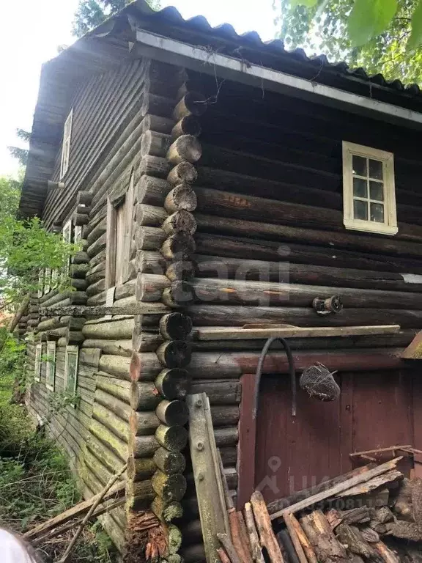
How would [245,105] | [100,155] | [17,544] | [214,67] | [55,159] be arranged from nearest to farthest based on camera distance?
[17,544], [214,67], [245,105], [100,155], [55,159]

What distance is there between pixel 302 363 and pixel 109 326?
2.63 meters

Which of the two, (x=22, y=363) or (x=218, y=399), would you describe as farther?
(x=22, y=363)

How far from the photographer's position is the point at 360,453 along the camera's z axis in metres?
5.34

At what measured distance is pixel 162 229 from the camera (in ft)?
15.0

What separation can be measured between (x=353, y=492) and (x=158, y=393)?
2488 millimetres

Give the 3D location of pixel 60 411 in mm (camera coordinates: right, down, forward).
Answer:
(-2993, 2586, 8633)

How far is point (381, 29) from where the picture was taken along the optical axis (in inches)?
56.4

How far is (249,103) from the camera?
525 centimetres

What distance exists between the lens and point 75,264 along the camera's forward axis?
7977mm

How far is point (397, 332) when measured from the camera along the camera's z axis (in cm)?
566

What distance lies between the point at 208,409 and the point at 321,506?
1.80 m

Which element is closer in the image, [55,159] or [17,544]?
[17,544]

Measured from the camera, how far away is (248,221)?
5.12m

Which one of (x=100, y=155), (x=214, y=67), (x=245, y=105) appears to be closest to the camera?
(x=214, y=67)

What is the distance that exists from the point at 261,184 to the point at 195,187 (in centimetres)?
89

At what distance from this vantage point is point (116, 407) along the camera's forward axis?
5.38m

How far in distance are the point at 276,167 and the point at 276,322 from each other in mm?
1907

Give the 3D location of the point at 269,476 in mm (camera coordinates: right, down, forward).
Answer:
(658, 2172, 4848)

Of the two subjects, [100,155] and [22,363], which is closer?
[100,155]

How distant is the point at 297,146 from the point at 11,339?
6126 millimetres

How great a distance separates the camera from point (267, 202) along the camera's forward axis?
17.1 ft

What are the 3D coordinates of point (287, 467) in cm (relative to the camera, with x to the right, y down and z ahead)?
(87, 212, 495)
